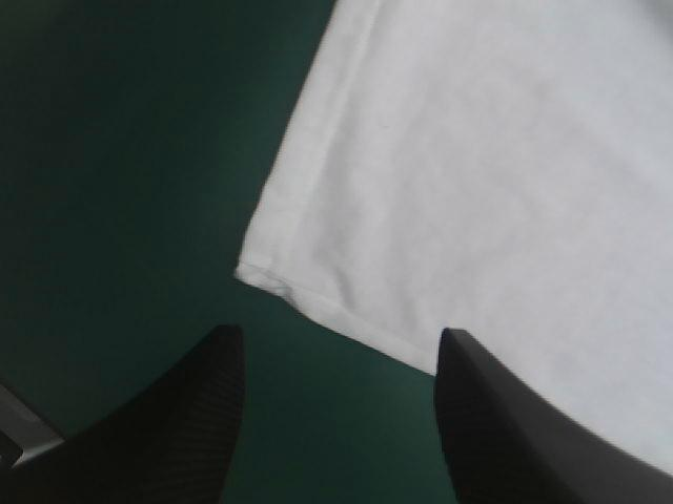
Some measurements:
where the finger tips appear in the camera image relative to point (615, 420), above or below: above
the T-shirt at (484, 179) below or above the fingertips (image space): above
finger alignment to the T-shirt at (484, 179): right: 6 centimeters, then up: 2 centimeters
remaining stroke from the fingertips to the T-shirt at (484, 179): 11 centimeters
